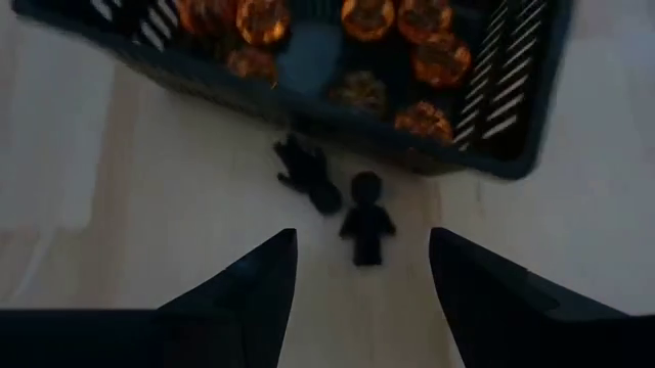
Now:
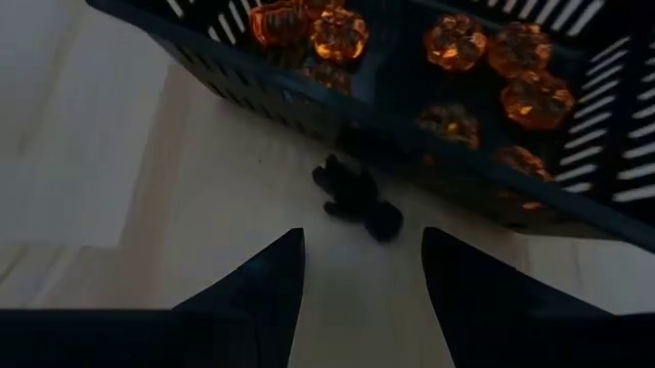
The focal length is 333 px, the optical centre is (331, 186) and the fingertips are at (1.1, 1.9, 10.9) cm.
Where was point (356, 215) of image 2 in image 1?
[300, 182]
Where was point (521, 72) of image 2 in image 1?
[426, 36]
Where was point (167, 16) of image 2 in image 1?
[100, 24]
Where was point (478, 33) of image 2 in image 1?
[387, 4]
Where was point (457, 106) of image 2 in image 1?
[368, 73]
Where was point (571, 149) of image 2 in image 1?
[468, 99]
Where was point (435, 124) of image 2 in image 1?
[348, 90]
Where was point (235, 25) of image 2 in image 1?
[168, 18]
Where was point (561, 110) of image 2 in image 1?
[460, 68]
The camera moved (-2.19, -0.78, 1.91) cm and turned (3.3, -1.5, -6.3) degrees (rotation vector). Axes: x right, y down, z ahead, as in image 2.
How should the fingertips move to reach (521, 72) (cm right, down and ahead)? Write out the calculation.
Match in image 1: (426, 36)
Lens distortion: small
Without the rotation = (426, 36) rotated by (-3.3, 1.5, 6.3) degrees = (448, 69)
Parallax in x = 448 - 521 = -73 px
Pixels from centre = 448 - 331 = 117 px
Depth = (focal length * move right - pixels from centre * move ahead) / parallax = (333 * (-2.19) - 117 * 1.91) / (-73) = (-729.27 - 223.47) / (-73) = -952.74 / (-73) = 13.1 cm
Right of the camera = (x - centre x) * depth / focal length = (521 - 331) * 13.1 / 333 = 7.5 cm
Down from the camera = (y - centre y) * depth / focal length = (72 - 186) * 13.1 / 333 = -4.5 cm
Offset = (right, down, depth) - fingertips = (7.5, -4.5, 13.1) - (1.1, 1.9, 10.9) = (6.4, -6.4, 2.2) cm
Is that point where the fingertips would close? no
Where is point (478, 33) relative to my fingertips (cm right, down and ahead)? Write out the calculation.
Match in image 1: (387, 4)
Lens distortion: small
Without the rotation = (387, 4) rotated by (-3.3, 1.5, 6.3) degrees = (412, 35)
Parallax in x = 412 - 478 = -66 px
Pixels from centre = 412 - 331 = 81 px
Depth = (focal length * move right - pixels from centre * move ahead) / parallax = (333 * (-2.19) - 81 * 1.91) / (-66) = (-729.27 - 154.71) / (-66) = -883.98 / (-66) = 13.4 cm
Right of the camera = (x - centre x) * depth / focal length = (478 - 331) * 13.4 / 333 = 5.9 cm
Down from the camera = (y - centre y) * depth / focal length = (33 - 186) * 13.4 / 333 = -6.2 cm
Offset = (right, down, depth) - fingertips = (5.9, -6.2, 13.4) - (1.1, 1.9, 10.9) = (4.8, -8.1, 2.5) cm
Is that point where the fingertips would close? no
